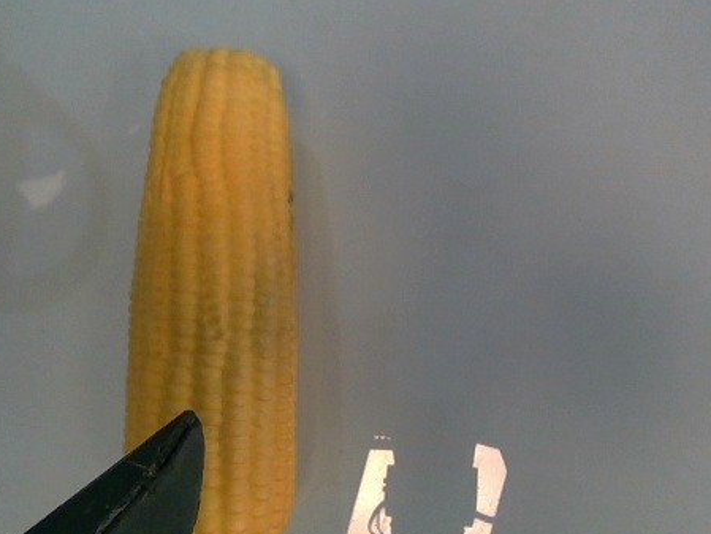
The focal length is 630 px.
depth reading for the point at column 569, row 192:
0.227 m
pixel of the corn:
column 214, row 292
